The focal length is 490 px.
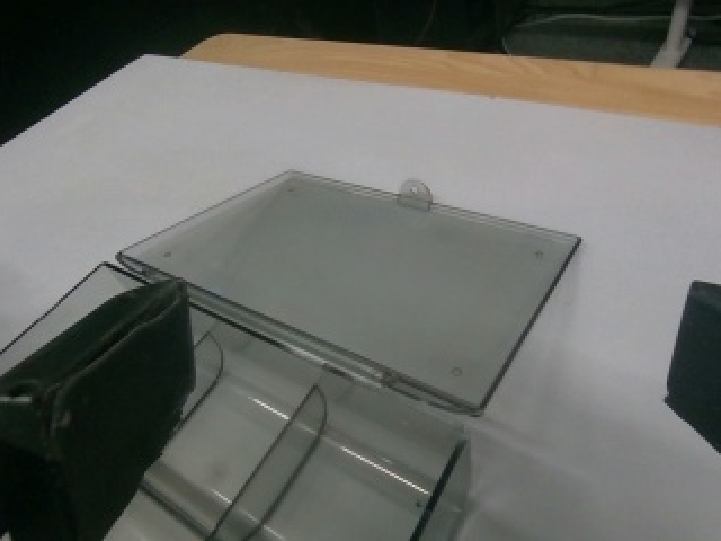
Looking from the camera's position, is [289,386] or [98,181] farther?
[98,181]

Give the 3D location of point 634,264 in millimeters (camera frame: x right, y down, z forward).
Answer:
(123, -3, 214)

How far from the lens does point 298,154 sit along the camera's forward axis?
33.5cm

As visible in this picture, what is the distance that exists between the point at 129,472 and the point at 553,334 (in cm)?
17.3

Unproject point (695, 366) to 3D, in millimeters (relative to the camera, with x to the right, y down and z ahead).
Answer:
(56, 16, 79)

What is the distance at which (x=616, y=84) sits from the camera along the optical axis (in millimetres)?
343

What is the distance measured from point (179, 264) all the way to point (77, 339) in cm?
22.8

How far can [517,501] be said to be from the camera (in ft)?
0.530

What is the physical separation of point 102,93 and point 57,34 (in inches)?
11.65

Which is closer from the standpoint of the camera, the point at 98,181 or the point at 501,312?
the point at 501,312

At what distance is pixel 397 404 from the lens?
195 mm

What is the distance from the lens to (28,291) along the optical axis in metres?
0.299

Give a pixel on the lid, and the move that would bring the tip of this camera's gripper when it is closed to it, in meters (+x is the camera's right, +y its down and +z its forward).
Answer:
(354, 271), offset (-0.016, -0.006, 0.138)

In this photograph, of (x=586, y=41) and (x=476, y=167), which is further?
(x=586, y=41)

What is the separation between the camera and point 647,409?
0.171 m

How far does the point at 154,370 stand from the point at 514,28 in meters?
1.940

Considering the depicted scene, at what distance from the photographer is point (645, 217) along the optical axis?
0.754 ft

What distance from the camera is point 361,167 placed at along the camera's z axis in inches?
12.12
